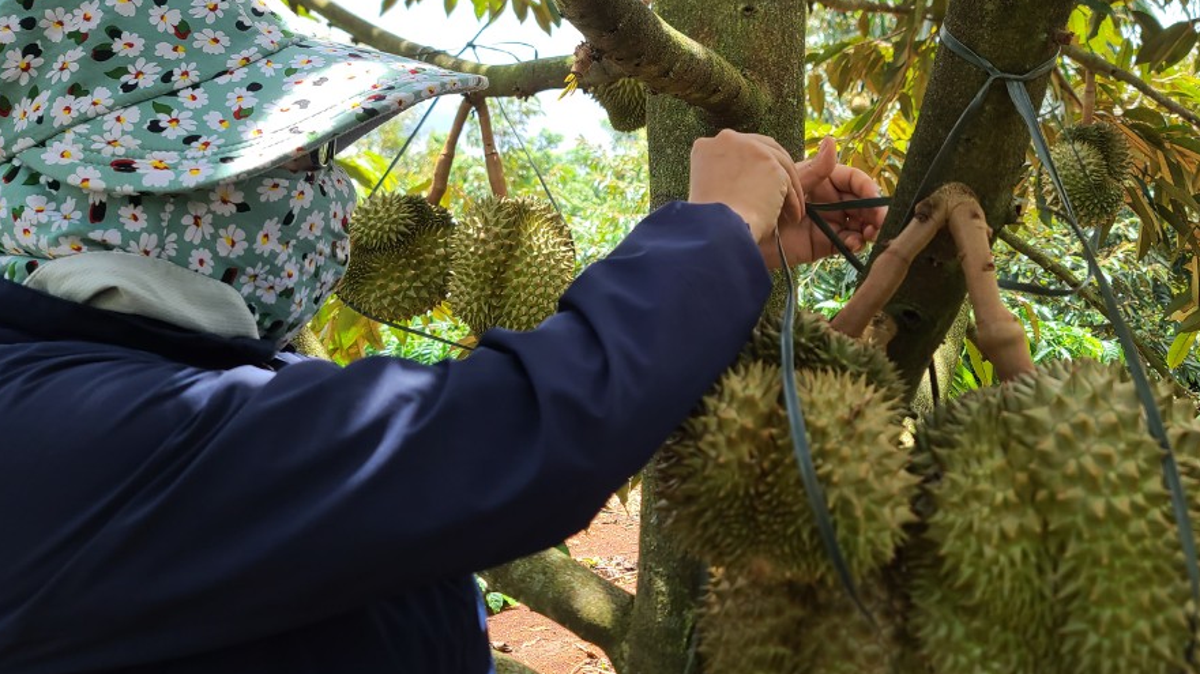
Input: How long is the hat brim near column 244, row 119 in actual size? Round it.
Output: 30 cm
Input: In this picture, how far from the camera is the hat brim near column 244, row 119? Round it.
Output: 95 cm
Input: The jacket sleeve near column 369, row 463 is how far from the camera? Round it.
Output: 80 cm
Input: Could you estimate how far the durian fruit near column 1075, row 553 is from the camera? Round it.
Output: 84 cm
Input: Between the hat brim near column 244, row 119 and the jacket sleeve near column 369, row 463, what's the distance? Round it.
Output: 28 cm
